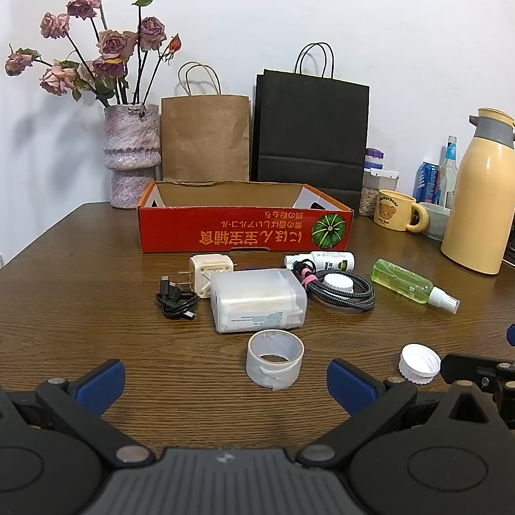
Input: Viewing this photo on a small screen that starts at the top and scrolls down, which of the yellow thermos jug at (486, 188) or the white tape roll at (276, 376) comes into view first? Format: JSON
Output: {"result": "the yellow thermos jug"}
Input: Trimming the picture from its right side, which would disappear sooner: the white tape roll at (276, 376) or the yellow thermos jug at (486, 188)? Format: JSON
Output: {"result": "the yellow thermos jug"}
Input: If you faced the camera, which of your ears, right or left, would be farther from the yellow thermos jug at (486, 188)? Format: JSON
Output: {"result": "right"}
